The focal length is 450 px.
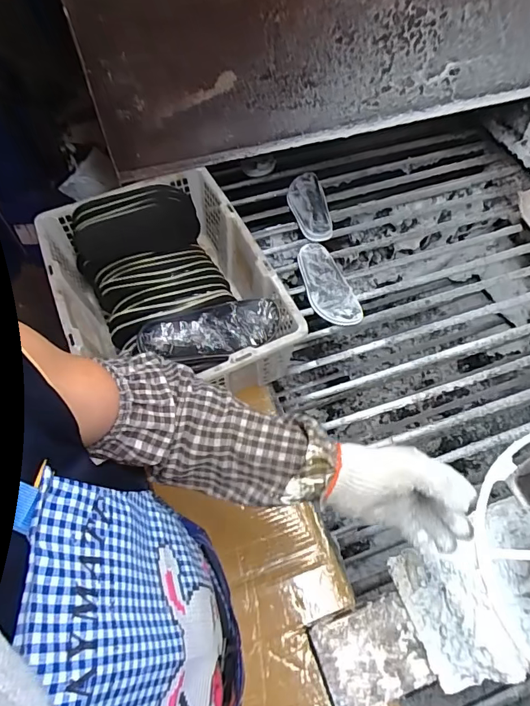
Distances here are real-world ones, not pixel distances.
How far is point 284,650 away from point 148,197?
0.817 meters

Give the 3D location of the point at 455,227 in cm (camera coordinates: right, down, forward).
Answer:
(52.9, -34.7, 124.7)

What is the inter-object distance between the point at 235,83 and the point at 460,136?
0.774 m

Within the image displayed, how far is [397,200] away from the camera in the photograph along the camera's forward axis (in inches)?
46.68

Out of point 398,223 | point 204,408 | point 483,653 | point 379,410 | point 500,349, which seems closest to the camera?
point 204,408

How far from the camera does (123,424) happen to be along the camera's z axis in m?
0.403

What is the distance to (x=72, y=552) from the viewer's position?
0.279m

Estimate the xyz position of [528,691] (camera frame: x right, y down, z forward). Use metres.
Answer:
(0.626, 0.804, 1.066)

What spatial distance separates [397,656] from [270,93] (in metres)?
0.973

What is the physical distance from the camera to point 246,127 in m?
0.926

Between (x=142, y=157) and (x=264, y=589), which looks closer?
(x=264, y=589)

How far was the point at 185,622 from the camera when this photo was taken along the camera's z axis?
368 mm

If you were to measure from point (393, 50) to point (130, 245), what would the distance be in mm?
653

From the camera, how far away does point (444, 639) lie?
1.875ft

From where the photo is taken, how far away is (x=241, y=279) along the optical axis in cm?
93.3

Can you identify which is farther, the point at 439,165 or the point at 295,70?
the point at 439,165

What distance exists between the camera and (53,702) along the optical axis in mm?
236

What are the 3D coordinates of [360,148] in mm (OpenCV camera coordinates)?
(276, -589, 1292)

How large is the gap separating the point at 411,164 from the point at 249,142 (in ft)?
1.815

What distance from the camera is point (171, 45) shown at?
2.486 ft

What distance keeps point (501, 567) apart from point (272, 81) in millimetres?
906

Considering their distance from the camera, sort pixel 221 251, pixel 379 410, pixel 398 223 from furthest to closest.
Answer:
pixel 398 223 → pixel 221 251 → pixel 379 410
